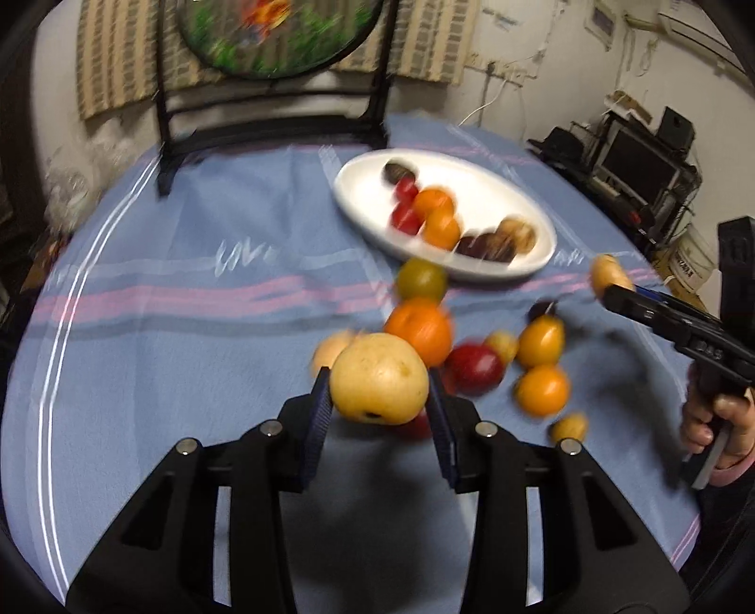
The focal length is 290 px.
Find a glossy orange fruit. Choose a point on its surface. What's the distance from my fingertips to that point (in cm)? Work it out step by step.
Where the fingertips would meet: at (376, 375), depth ~ 13.1 cm
Glossy orange fruit: at (418, 320), depth ~ 17.3 cm
Forward = object depth - fingertip depth = 17.3 - 13.1 = 4.2 cm
Right of the fingertips ~ 2.5 cm
Down from the fingertips ~ -2.2 cm
Distance = sqrt(forward**2 + right**2 + down**2) = sqrt(4.2**2 + 2.5**2 + (-2.2)**2) = 5.4 cm
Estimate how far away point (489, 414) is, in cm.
17.5
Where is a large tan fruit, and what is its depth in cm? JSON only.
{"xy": [378, 378], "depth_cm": 10.4}
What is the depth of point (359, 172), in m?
0.32
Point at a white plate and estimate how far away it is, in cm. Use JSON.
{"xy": [486, 199], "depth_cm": 36.0}
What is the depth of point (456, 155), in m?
0.46
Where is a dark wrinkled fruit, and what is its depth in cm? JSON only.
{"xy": [394, 171], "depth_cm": 33.4}
